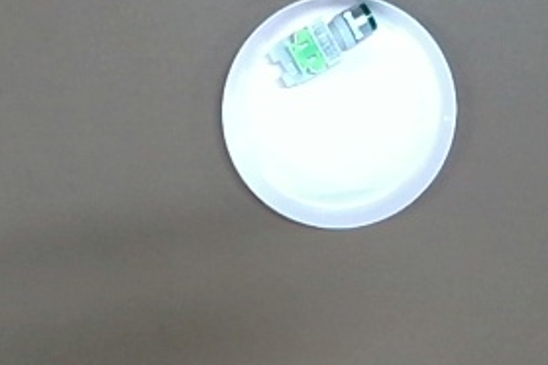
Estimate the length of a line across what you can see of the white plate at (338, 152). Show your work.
Physical size ~ 18.5 cm
Edge pixels: (222, 110), (456, 110)
Size in the image = 456 - 222 = 234 px
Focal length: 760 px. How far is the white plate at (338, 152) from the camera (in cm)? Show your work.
Distance from the camera = focal length * physical size / size in the image = 760 * 18.5 / 234 = 60.1 cm
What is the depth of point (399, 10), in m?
0.585
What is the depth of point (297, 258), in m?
0.636
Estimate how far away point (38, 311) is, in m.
0.643
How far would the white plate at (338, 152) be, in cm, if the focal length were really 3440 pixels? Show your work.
Distance from the camera = focal length * physical size / size in the image = 3440 * 18.5 / 234 = 272.0 cm
